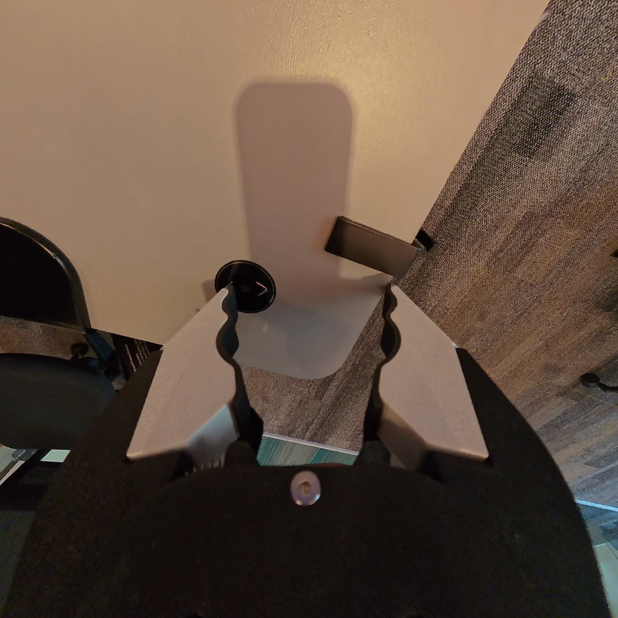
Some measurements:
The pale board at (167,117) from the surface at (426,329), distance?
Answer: approximately 131 mm
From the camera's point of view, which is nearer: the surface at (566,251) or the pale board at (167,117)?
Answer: the pale board at (167,117)
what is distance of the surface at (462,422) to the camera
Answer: approximately 66 mm
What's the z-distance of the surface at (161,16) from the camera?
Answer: approximately 86 mm
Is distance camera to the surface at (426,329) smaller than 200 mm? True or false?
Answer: true
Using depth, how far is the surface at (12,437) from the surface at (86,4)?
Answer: approximately 1333 mm
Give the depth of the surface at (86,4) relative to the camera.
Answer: approximately 85 mm
